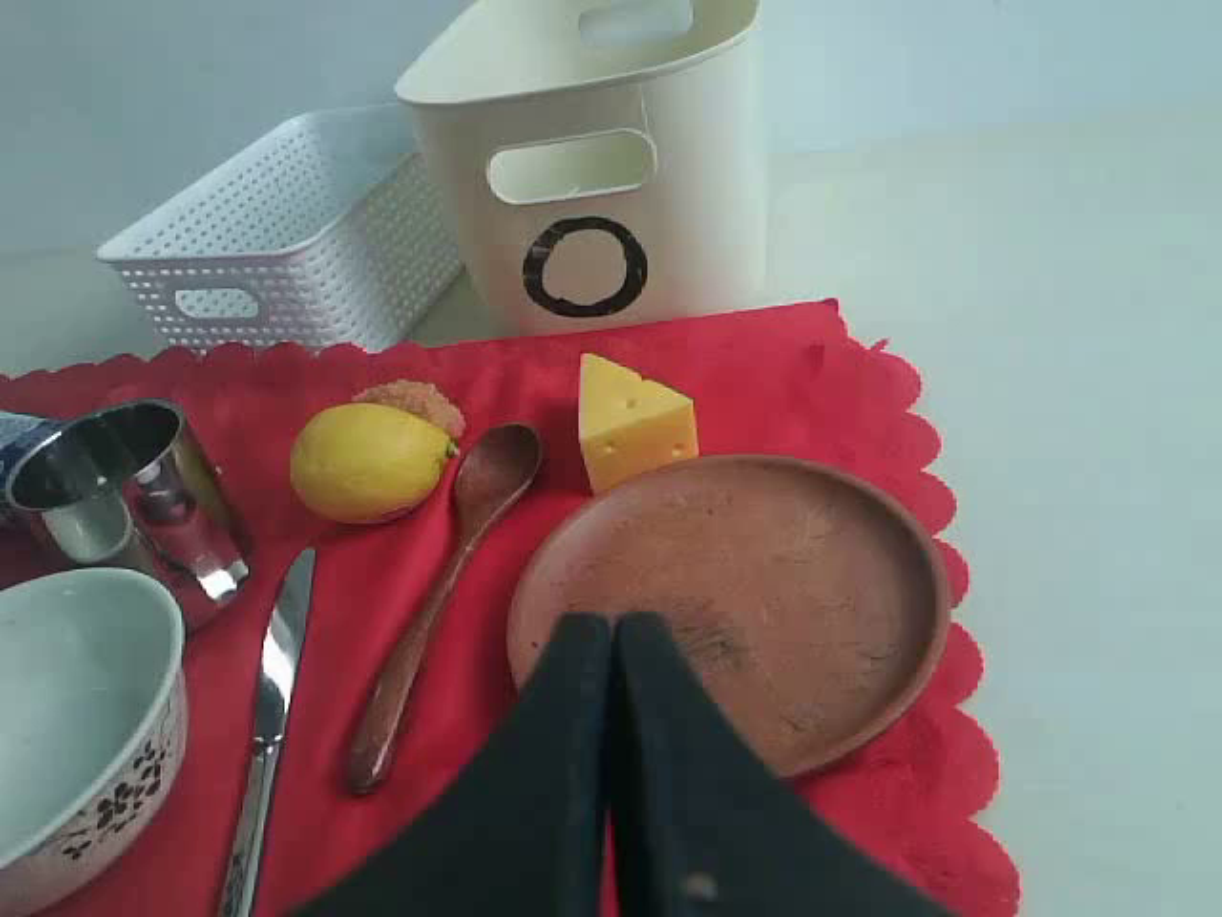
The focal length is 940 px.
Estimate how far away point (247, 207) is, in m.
0.621
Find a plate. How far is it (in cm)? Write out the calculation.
Position in the image: (764, 595)
Opposite edges: (552, 535), (933, 666)
Size in pixels = √((933 - 552)² + (666 - 535)²) = 403 px
True size ≈ 14.7 cm
Distance = focal length × true size / size in pixels = 940 × 14.7 / 403 = 34.3 cm
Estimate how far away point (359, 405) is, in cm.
41.3
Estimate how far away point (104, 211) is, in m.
0.789
